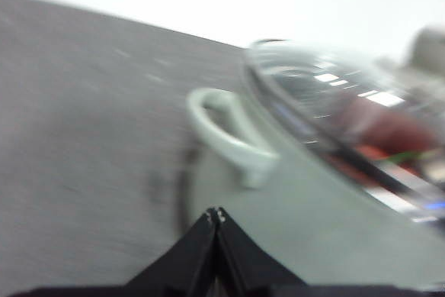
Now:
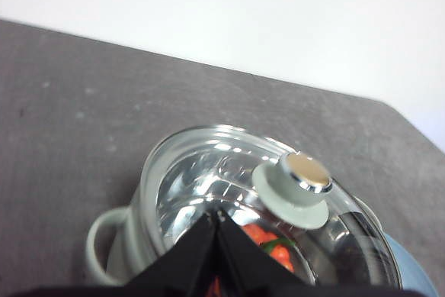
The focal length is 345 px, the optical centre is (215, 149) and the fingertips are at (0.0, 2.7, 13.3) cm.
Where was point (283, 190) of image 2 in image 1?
[429, 64]
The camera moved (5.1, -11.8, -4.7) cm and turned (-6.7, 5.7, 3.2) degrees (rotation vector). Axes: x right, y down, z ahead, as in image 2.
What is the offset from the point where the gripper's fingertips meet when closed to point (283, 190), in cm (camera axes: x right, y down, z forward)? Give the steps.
Same point in image 1: (429, 64)
Lens distortion: small
Corrected for the turn = (429, 64) rotated by (6.7, -5.7, -3.2) degrees = (385, 15)
Shift in y = 15 - 190 = -175 px
Pixels from centre = 15 - 149 = -134 px
Depth = (focal length × move down - pixels from centre × move ahead) / shift = (345 × (-11.8) - (-134) × (-4.7)) / (-175) = (-4071 - 629.8) / (-175) = -4700.8 / (-175) = 26.9 cm
Right of the camera = (x - centre x) × depth / focal length = (283 - 215) × 26.9 / 345 = 5.3 cm
Down from the camera = (y - centre y) × depth / focal length = (190 - 149) × 26.9 / 345 = 3.2 cm
From the fingertips = (right, down, depth) - fingertips = (5.3, 3.2, 26.9) - (0.0, 2.7, 13.3) = (5.3, 0.5, 13.6) cm
Would closing now pinch that exact spot? no
